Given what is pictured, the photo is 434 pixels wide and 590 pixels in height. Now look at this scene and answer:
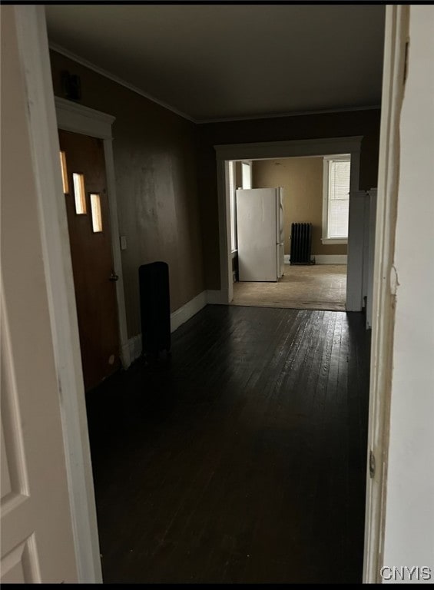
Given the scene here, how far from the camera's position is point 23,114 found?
3.05 feet

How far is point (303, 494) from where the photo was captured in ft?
7.27

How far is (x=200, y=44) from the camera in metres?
3.06

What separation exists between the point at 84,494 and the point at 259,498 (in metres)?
1.23

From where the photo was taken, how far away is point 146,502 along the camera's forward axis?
7.18ft

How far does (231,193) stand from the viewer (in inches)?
311

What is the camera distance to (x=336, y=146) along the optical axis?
5.43 m

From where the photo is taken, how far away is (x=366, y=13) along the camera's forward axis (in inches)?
103

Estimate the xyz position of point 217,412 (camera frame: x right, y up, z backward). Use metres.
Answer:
(0.00, -0.86, -3.11)

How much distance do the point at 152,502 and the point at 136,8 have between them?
2.70 m

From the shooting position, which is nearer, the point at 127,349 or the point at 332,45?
the point at 332,45

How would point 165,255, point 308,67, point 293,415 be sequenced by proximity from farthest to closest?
point 165,255, point 308,67, point 293,415

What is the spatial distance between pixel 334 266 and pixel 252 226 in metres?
2.53

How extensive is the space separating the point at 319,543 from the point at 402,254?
5.38ft

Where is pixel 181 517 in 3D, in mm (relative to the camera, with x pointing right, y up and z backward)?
(-173, -1088, -2080)

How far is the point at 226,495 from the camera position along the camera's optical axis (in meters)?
2.22

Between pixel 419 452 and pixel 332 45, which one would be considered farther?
pixel 332 45

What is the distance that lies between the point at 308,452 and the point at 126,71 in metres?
3.30

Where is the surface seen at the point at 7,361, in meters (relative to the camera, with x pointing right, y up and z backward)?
(-0.43, -0.14, -0.88)

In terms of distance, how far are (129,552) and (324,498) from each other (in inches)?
39.1

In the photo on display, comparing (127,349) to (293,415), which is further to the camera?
(127,349)

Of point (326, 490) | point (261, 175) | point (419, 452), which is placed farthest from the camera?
point (261, 175)

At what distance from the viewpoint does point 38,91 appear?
3.26 ft
